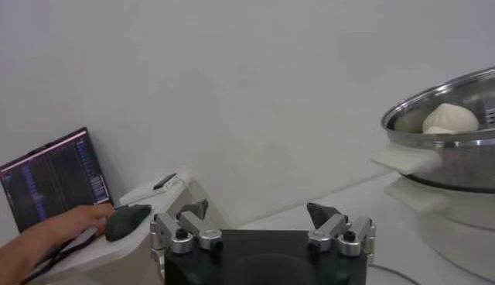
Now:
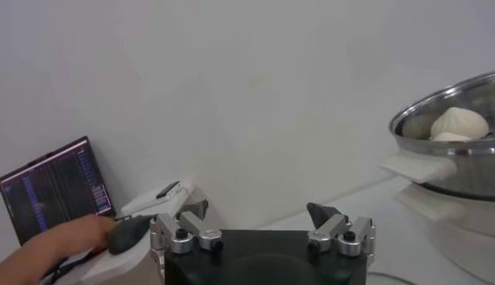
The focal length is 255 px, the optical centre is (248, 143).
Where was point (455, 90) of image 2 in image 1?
[446, 87]
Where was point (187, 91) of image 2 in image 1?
[186, 84]
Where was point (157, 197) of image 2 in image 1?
[154, 188]
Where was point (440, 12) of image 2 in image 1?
[437, 10]
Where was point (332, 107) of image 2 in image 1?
[329, 102]
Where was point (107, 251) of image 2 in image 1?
[104, 237]
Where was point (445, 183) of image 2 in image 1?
[432, 175]
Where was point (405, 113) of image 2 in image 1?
[398, 109]
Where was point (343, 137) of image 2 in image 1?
[338, 132]
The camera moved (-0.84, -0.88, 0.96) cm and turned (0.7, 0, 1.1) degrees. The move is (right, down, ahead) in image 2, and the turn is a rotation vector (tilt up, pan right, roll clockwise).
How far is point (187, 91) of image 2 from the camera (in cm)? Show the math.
Match in image 1: (186, 84)
Lens distortion: small
With the camera's turn undone = (186, 84) rotated by (-0.7, 0, -1.1) degrees = (185, 88)
Shift in y = 88 − 91 = -3 px, too small to triangulate
Depth ≈ 69.2 cm
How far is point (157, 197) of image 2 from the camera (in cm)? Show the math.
Match in image 1: (154, 188)
Lens distortion: small
With the camera's turn undone = (154, 188) rotated by (-0.7, 0, -1.1) degrees = (155, 193)
Shift in y = 193 − 197 = -4 px, too small to triangulate
Depth ≈ 67.0 cm
